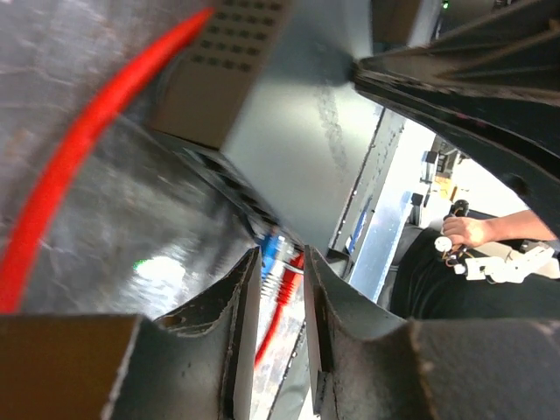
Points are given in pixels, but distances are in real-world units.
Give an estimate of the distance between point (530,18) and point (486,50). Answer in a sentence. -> The distance is about 1.8 cm.
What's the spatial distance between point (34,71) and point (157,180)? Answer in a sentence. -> The distance is about 4.7 cm.
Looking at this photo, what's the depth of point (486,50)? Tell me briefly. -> About 13.5 cm.
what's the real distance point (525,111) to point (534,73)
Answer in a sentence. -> That's roughly 2.4 cm.
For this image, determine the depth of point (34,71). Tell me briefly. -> Around 7.4 cm.
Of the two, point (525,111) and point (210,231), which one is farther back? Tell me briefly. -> Point (210,231), by depth.
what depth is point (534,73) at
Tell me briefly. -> Roughly 11.9 cm from the viewpoint.
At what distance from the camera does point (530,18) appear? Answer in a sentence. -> Point (530,18) sits about 13.1 cm away.
